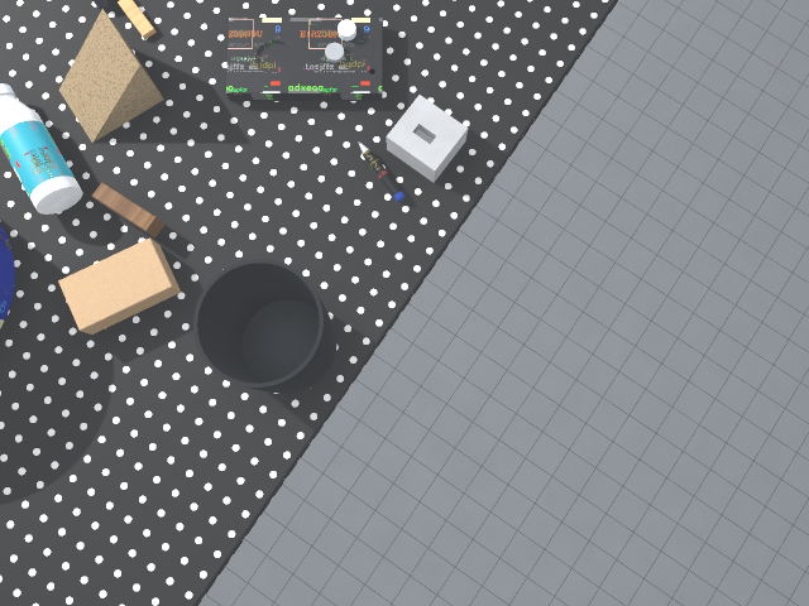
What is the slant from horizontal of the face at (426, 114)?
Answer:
0 degrees
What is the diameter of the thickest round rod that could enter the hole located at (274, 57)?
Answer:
4.3 centimetres
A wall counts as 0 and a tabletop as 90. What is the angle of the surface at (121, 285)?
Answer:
90 degrees
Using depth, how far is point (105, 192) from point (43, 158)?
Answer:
7.5 centimetres
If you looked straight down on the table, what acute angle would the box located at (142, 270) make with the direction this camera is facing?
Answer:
63 degrees
